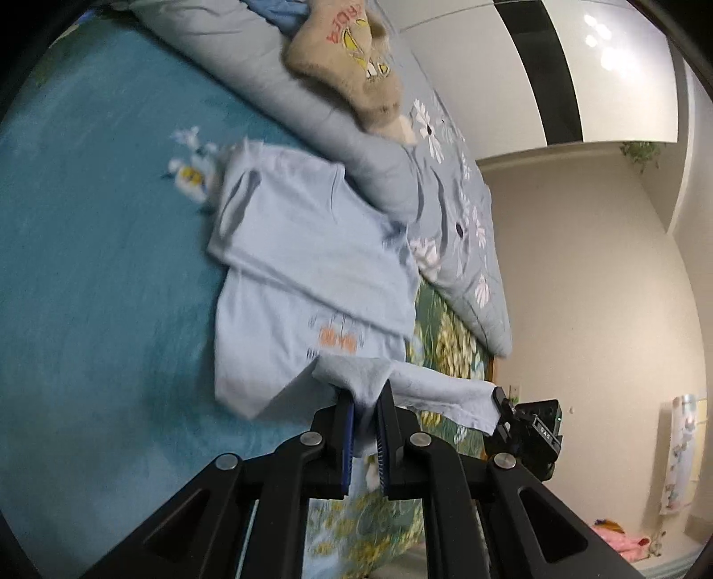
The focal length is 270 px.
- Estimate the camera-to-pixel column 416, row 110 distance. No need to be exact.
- ~25 inches
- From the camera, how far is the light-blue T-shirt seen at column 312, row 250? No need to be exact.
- ~12 inches
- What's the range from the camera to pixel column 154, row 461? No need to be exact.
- ~6 inches
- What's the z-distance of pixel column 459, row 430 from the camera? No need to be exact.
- ~27 inches
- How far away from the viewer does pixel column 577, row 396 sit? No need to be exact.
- ~57 inches
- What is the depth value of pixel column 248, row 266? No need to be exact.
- ~10 inches
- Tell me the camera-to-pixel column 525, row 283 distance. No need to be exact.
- ~77 inches
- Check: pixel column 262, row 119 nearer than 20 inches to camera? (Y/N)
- Y
